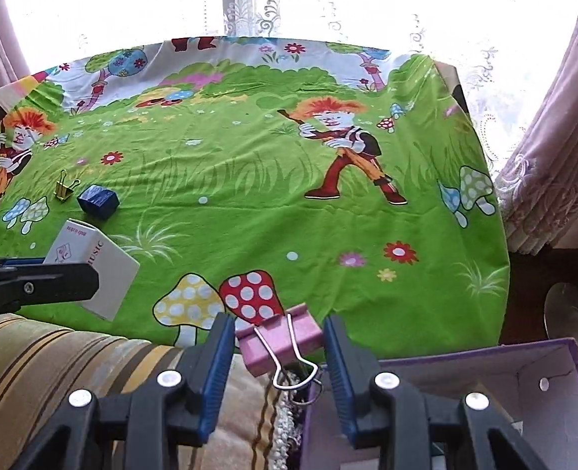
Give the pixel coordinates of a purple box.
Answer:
(566,360)

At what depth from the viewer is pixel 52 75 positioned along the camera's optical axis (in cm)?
50.6

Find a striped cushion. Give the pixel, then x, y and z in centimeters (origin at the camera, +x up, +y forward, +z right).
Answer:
(50,380), at (-9.2, 13.5, -15.1)

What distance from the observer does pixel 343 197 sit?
0.345 meters

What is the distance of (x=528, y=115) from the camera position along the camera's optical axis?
0.707 meters

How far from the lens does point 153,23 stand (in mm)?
608

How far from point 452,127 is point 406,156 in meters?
0.079

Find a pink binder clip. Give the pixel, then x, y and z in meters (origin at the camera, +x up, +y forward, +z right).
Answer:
(280, 343), at (-0.042, 0.116, -0.003)

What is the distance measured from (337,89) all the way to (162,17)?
515 mm

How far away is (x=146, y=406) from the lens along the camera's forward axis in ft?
0.202

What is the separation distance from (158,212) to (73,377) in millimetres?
214

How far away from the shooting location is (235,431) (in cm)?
15.2

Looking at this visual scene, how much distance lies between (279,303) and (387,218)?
0.502 feet

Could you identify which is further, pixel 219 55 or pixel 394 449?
pixel 219 55

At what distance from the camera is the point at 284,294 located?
0.876 ft

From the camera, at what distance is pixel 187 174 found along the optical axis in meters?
0.365

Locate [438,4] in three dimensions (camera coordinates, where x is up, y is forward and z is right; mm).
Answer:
(554, 520, 362)

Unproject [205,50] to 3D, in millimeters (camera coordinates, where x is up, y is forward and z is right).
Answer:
(415, 583, -182)

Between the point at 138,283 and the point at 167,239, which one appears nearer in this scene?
the point at 138,283

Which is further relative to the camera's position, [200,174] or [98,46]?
[98,46]
